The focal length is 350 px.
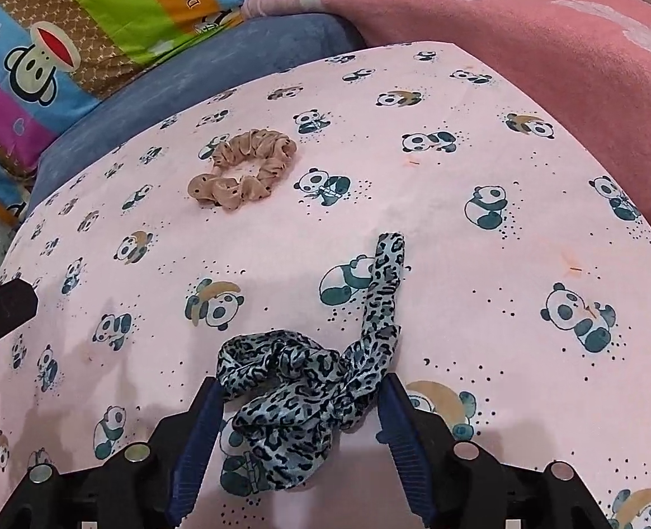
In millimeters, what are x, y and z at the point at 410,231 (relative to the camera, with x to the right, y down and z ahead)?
(40, -16, 162)

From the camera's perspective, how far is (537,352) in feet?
0.364

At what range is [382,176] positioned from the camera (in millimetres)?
191

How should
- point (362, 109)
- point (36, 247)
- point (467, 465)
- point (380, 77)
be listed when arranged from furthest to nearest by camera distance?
point (36, 247)
point (380, 77)
point (362, 109)
point (467, 465)

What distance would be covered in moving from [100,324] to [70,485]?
0.499ft

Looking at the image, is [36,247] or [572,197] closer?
[572,197]

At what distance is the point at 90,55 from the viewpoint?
22.83 inches

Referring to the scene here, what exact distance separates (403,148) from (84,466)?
0.855ft

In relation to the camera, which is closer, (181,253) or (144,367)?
(144,367)

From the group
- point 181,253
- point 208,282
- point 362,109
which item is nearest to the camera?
point 208,282

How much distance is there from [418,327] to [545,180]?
0.115 m

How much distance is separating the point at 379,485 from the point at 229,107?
0.342 meters

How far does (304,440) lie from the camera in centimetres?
10.5

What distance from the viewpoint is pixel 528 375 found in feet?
0.351

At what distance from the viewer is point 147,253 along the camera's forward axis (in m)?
0.212

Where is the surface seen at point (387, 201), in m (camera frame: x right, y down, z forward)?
(0.033, -0.033, 0.178)

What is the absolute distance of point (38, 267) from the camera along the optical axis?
0.274 meters

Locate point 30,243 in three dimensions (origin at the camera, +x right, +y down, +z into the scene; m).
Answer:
(-0.376, -0.040, 0.327)

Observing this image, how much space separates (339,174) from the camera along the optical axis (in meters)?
0.202

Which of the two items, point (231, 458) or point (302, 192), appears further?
point (302, 192)

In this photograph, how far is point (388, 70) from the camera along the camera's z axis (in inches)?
11.11

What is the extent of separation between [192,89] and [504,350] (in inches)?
22.83

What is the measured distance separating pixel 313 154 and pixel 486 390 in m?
0.174
